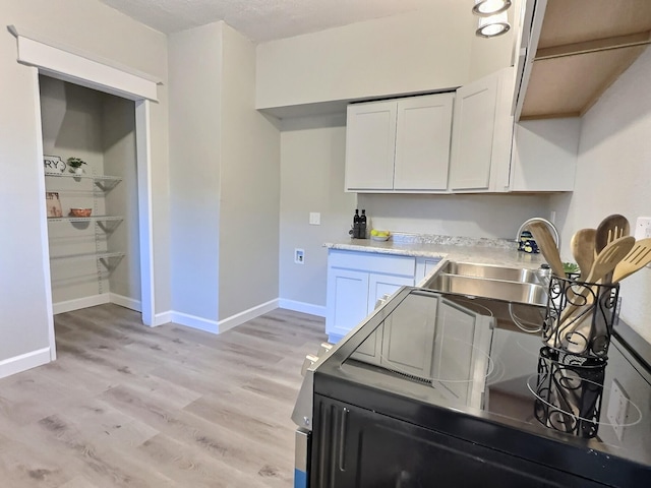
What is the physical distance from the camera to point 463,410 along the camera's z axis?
1.82ft

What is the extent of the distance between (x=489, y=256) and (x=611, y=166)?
1.15 meters

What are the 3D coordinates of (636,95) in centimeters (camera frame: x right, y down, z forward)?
(96, -46, 108)

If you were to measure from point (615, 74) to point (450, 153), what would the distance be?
4.71 feet

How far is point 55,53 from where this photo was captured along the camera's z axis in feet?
7.88

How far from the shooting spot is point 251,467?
1.64 m

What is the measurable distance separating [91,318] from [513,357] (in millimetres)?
3872

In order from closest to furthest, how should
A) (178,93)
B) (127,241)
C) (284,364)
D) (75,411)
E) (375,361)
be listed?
(375,361) → (75,411) → (284,364) → (178,93) → (127,241)

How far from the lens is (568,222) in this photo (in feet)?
6.55

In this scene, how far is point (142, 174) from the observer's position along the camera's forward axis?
3117 millimetres

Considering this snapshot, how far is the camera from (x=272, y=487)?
60.2 inches

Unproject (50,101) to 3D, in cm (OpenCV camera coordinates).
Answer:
(-264, -137, 336)

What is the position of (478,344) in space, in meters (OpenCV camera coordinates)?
(0.37, 0.24, 0.85)

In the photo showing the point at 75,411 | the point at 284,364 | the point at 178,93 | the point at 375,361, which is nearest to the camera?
the point at 375,361

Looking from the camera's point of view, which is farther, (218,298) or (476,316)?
(218,298)

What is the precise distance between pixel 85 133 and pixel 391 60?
320 cm

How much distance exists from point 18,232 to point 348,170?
242cm

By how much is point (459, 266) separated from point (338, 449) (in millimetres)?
1727

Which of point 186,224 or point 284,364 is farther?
point 186,224

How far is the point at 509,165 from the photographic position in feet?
7.13

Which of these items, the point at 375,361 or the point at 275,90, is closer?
the point at 375,361

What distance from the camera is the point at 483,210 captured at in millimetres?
2896

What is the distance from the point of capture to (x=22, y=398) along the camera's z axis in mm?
2107
